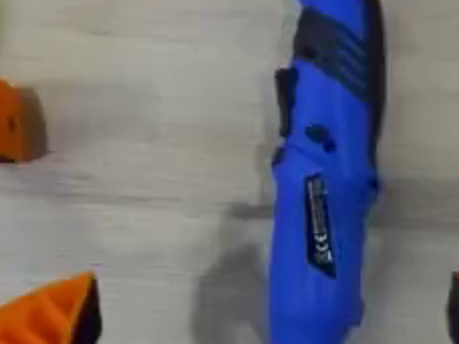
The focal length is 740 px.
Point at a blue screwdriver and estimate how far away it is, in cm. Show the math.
Pixel: (333, 77)
Edge pixels: (277, 184), (378, 189)
Size in the image = sqrt((378 - 277)**2 + (189 - 184)**2) = 101 px
Real size ~ 5.1 cm
Distance from the camera = focal length * real size / size in the image = 740 * 5.1 / 101 = 37.4 cm
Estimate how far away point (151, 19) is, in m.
0.394
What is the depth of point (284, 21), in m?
0.393
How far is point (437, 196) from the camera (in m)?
0.396
